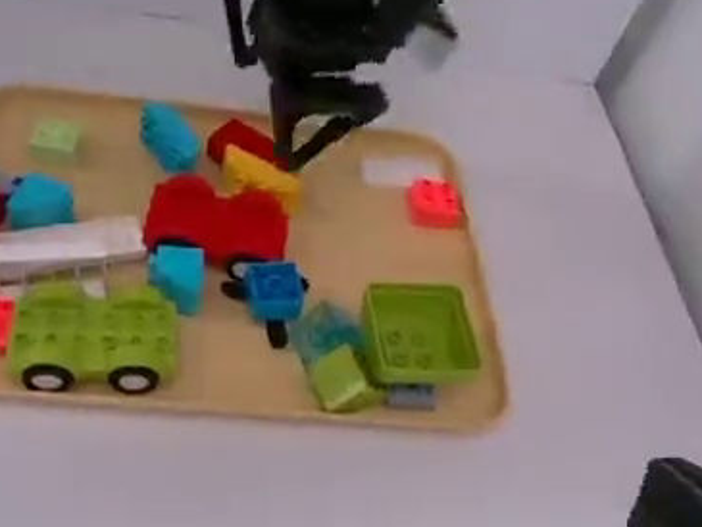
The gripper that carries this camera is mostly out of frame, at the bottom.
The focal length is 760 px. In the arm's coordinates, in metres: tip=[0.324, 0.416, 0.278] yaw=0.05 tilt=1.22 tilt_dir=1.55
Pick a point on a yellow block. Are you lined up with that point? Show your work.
Yellow block: pixel (260, 174)
Going straight down, the gripper lands: below the image
Error right in the image ≈ 0.037 m
Error up in the image ≈ 0.360 m
Image right, in the arm's axes = (cos(yaw), sin(yaw)) = (cos(0.05), sin(0.05)) = (0.999, 0.050)
Image up, in the arm's axes = (-sin(yaw), cos(yaw)) = (-0.050, 0.999)
Move = error right × image right + error up × image up = 0.037 × (0.999, 0.050) + 0.360 × (-0.050, 0.999) = (0.019, 0.361) m
New position = tip + move = (0.324, 0.416) + (0.019, 0.361) = (0.343, 0.777) m
Distance to move = √(0.019² + 0.361²) = 0.361 m
Lined up (within 0.02 m)? 0.361 ≥ 0.02, so no
